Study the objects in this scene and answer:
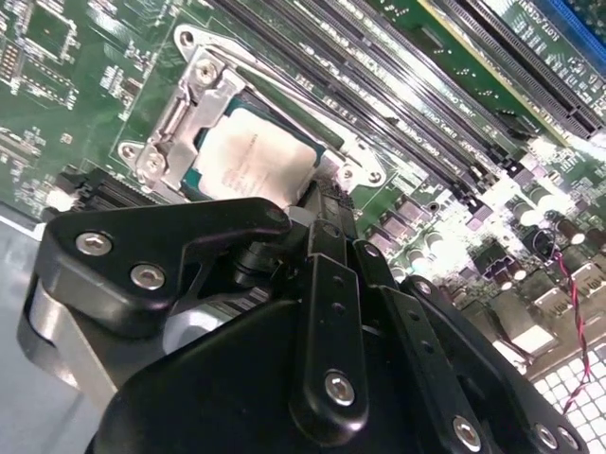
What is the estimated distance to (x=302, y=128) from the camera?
15.6 centimetres

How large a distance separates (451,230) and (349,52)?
0.10 m

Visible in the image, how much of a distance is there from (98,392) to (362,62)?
13.4cm

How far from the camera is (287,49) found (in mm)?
142

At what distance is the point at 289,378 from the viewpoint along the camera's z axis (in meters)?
0.07

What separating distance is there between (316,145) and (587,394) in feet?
0.51

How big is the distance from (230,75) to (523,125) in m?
0.11

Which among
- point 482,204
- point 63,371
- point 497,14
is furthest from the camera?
point 482,204

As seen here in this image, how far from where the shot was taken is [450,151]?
158 mm

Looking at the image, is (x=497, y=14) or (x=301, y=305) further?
(x=497, y=14)

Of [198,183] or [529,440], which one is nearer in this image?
[529,440]

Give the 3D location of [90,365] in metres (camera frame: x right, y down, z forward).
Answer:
(-0.036, 0.024, 0.063)

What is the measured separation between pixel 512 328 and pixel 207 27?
0.623 ft

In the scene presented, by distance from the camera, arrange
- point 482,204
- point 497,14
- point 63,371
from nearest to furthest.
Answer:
point 63,371
point 497,14
point 482,204

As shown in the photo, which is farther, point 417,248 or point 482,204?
point 417,248

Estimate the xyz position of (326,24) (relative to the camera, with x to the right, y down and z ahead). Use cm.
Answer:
(0.9, -7.4, 13.6)

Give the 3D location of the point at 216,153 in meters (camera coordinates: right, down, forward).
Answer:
(-0.036, -0.030, 0.157)

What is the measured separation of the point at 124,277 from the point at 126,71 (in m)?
0.12

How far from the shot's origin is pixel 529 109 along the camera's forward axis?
119 millimetres

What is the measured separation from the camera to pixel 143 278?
6.9 centimetres

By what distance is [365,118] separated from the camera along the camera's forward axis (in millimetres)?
154

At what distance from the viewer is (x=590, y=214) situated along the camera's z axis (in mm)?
174

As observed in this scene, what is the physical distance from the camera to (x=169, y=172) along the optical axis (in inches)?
6.44
